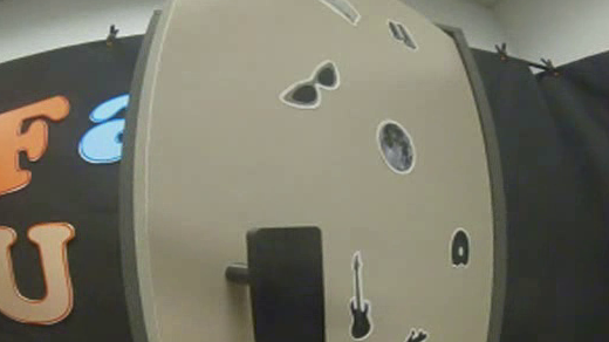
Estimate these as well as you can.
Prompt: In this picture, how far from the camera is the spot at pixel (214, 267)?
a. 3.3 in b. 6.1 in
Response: b

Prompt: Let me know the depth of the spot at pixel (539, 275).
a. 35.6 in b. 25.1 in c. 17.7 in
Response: a

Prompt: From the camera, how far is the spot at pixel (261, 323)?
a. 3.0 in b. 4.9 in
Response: b

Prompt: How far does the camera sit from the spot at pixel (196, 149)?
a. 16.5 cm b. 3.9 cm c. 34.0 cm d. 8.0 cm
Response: a

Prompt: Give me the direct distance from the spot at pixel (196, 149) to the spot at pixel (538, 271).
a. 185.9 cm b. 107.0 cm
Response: b

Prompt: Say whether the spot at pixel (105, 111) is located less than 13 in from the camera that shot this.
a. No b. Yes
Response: a

